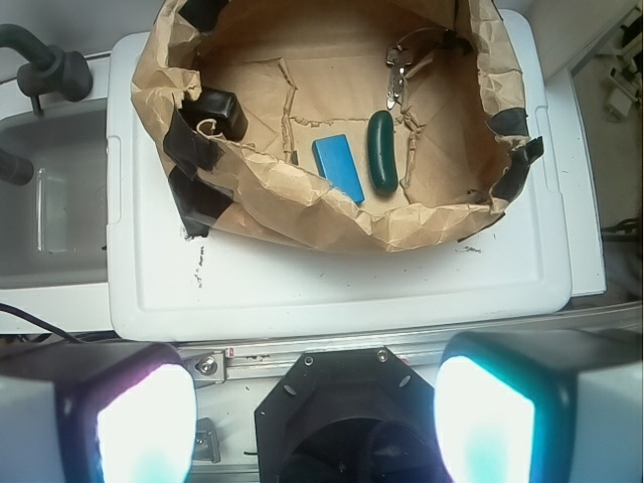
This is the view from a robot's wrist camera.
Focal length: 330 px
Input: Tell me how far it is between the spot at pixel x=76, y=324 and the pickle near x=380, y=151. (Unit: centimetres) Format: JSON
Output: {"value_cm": 31.4}
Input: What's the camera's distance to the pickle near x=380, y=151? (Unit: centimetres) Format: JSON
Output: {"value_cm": 28.4}
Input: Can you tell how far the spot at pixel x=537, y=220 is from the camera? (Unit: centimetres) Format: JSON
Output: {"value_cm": 29.6}
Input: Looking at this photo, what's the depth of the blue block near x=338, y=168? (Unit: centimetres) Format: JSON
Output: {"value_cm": 28.7}
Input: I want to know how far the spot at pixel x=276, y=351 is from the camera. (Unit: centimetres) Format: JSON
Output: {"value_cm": 29.0}
